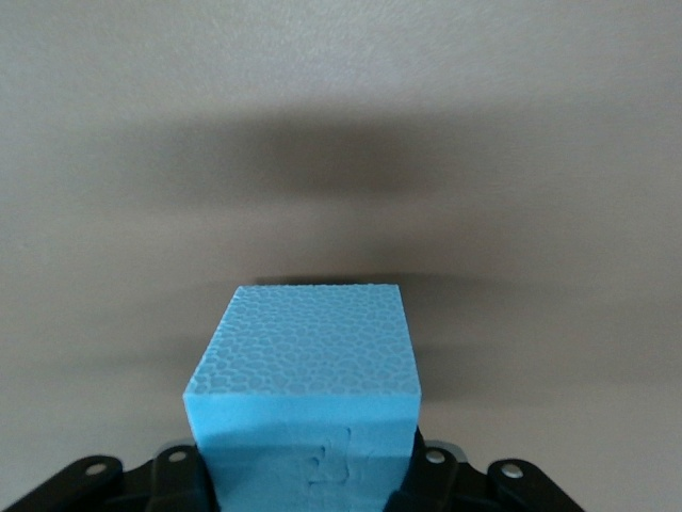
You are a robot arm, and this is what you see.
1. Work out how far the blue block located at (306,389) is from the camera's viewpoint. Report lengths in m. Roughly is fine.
Around 0.10 metres.
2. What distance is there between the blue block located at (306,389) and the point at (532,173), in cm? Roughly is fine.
Approximately 11 centimetres.
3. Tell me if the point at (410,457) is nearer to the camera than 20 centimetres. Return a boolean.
true
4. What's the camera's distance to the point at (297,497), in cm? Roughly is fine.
Approximately 11 centimetres.
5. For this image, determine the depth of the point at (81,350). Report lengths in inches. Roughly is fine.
The depth is 7 inches.
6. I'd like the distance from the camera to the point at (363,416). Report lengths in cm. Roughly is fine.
It's about 10 centimetres away.
